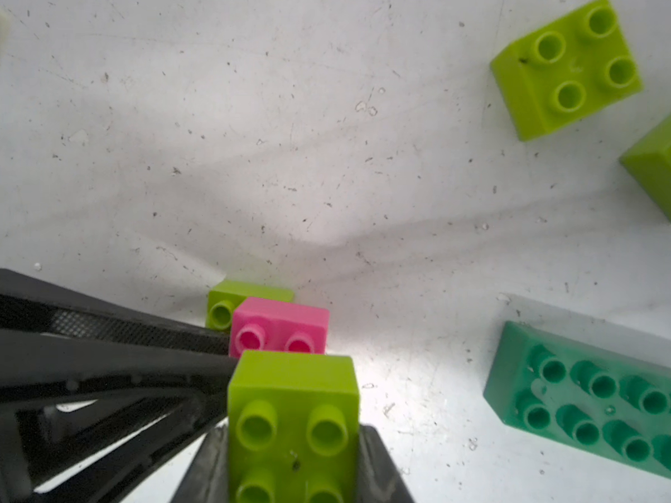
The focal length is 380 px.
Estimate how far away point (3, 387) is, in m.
0.08
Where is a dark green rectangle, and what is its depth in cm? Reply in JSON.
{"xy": [600, 403], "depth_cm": 12.8}
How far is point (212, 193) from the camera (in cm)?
16.2
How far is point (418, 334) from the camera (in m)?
0.15
